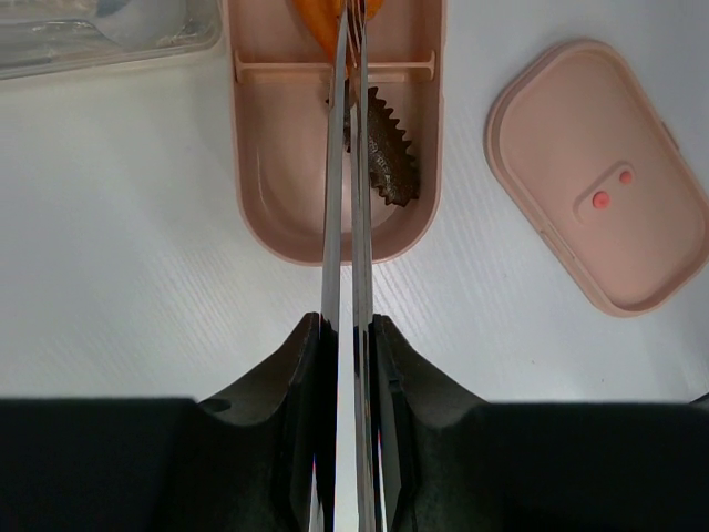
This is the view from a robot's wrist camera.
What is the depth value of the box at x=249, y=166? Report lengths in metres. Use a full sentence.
In this image, the depth of the box at x=249, y=166 is roughly 0.236 m.
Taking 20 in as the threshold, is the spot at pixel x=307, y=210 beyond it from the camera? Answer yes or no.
no
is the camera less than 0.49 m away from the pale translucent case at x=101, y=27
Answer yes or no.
yes
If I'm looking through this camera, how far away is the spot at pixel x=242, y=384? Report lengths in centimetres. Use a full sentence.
Measured from the camera, the spot at pixel x=242, y=384 is 8.8 cm away.
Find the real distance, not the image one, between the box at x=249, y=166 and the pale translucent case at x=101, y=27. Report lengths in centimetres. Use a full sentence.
Measured in 3D, the distance from the box at x=249, y=166 to the pale translucent case at x=101, y=27 is 9.3 cm.
